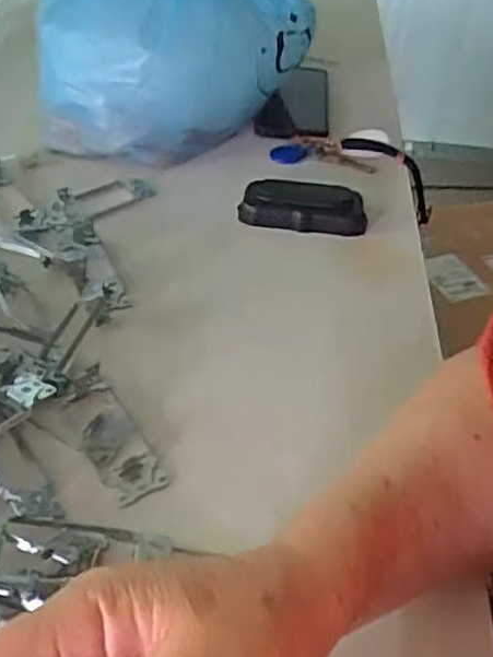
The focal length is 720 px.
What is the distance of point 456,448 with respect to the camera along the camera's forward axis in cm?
35.5

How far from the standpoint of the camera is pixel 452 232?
1206 millimetres

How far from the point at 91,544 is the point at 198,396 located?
5.17 inches

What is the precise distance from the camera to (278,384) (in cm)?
51.7

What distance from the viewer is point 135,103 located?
65.1 cm

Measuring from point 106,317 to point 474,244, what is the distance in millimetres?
853

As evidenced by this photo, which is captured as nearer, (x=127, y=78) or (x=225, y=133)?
(x=127, y=78)

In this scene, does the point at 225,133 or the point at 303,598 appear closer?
the point at 303,598

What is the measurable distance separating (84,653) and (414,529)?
0.534 ft

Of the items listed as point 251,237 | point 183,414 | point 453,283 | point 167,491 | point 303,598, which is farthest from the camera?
point 453,283

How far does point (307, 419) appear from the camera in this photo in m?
0.50

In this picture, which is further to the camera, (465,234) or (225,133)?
(465,234)

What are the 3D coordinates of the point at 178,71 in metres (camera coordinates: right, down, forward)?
(-0.064, -0.244, 0.675)

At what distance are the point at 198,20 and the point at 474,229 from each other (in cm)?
70.7

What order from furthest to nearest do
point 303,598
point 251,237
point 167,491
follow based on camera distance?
point 251,237
point 167,491
point 303,598

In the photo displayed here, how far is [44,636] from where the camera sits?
0.23m

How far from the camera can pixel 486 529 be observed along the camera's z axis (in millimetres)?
360

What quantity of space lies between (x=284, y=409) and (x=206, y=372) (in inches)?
2.35

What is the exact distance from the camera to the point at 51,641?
232 mm

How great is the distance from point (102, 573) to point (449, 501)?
0.574 ft

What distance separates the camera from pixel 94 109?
656 mm

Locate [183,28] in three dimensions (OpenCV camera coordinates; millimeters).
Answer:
(-60, -282, 668)

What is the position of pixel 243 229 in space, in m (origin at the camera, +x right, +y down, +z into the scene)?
(-0.003, -0.086, 0.621)
